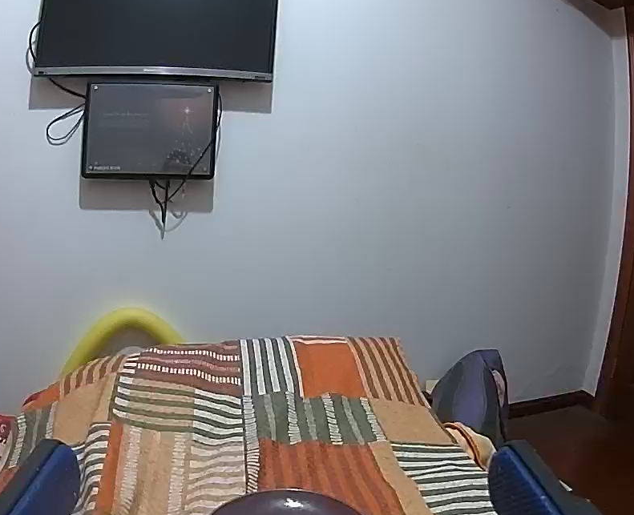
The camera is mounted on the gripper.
(1) Does the point at <623, 6> lie beyond 10 feet of the camera?
Solution: No.
(2) Tell me how far into the scene the point at <558, 426> sits, measured from the camera.
Solution: 6.5 feet.
(3) For this image, determine the depth of the point at <547, 408>.
Solution: 7.0 feet.
(4) Checking: how far is the point at <587, 18> from the point at <623, 6>?
Solution: 0.8 feet.
(5) The point at <393, 110> or the point at <587, 18>: which one is nearer the camera?
Solution: The point at <393, 110>.
(6) What's the straight distance from the point at <547, 408> over to the point at <33, 190>?
Solution: 7.7 feet.
